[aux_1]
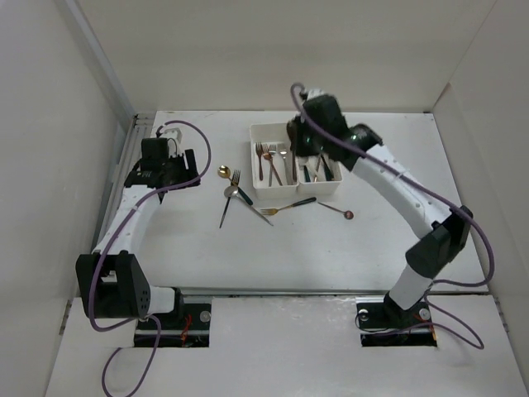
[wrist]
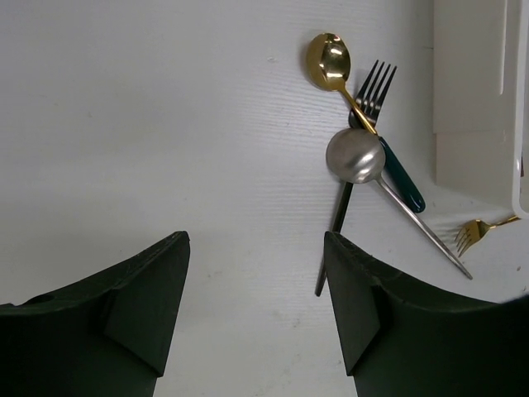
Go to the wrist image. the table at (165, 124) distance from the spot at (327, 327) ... 23.9 centimetres
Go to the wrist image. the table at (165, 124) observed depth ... 26.5 centimetres
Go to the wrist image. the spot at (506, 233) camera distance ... 33.9 centimetres
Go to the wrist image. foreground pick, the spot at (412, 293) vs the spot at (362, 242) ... The spot at (412, 293)
